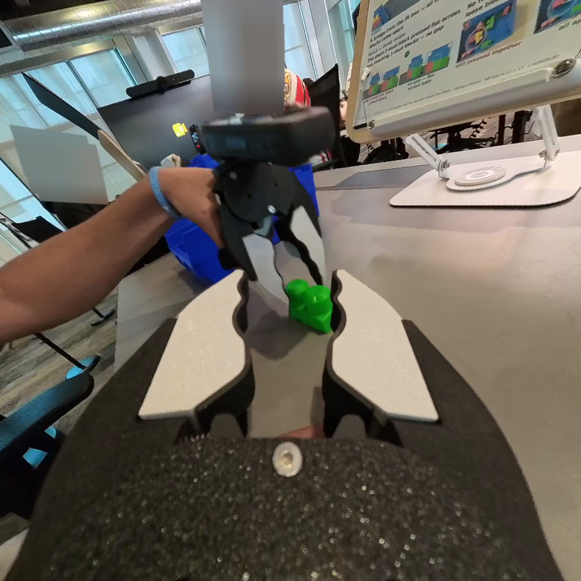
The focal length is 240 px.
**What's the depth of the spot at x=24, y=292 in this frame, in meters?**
Close to 0.286m.

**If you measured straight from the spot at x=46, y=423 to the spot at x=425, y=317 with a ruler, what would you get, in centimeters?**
That's roughly 53.8cm.

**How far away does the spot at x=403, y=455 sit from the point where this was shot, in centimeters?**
It's about 5.0cm away.

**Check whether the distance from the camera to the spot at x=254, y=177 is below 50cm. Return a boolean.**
true

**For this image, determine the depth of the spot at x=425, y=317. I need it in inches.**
Maybe 8.6in.

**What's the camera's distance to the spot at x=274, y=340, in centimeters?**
I'd say 26.3cm.

